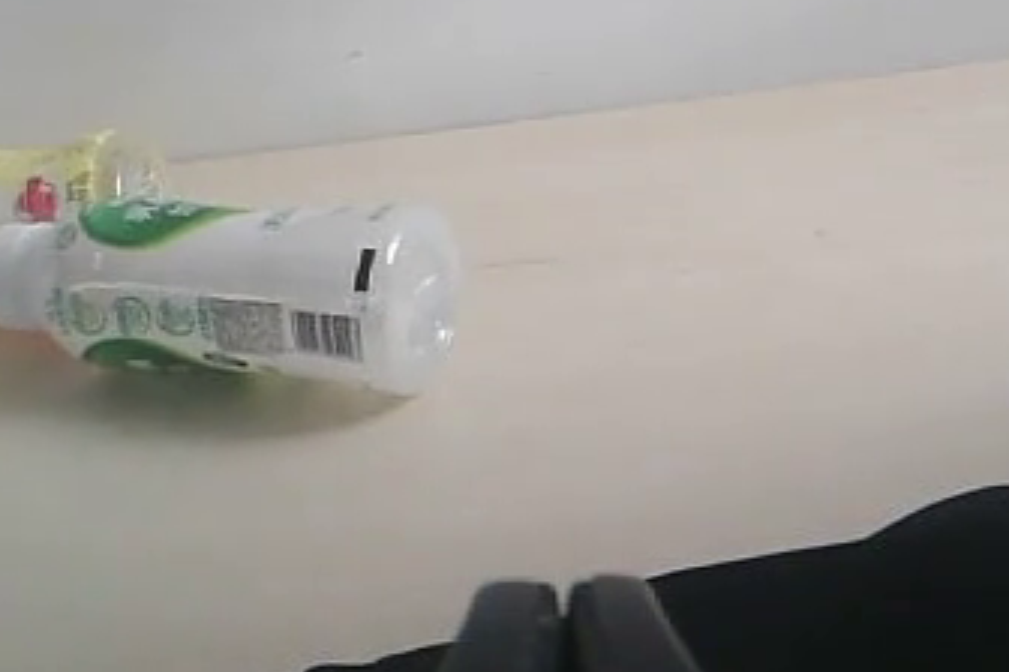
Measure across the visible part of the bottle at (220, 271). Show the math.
Real span ≈ 5.2 cm
Edge pixels: (210, 369), (227, 208)
Span in the image = √((227 - 210)² + (369 - 208)²) = 162 px
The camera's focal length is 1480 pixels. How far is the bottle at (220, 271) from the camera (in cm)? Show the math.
Distance = focal length · real span / span in the image = 1480 · 5.2 / 162 = 47.5 cm
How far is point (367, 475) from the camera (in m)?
0.48
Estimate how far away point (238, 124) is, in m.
0.71
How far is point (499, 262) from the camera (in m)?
0.59
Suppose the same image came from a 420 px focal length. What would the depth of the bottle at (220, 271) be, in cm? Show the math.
Distance = focal length · real span / span in the image = 420 · 5.2 / 162 = 13.5 cm
